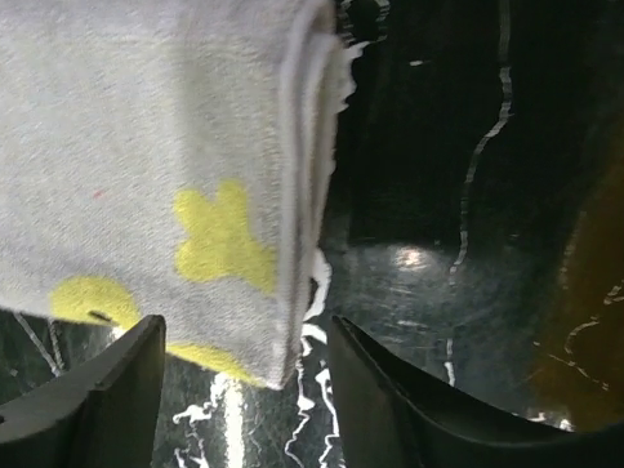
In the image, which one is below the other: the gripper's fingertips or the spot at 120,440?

the spot at 120,440

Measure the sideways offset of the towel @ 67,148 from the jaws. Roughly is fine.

left 6 centimetres

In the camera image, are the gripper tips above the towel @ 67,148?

no

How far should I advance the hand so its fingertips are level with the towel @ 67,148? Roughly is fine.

about 5 centimetres

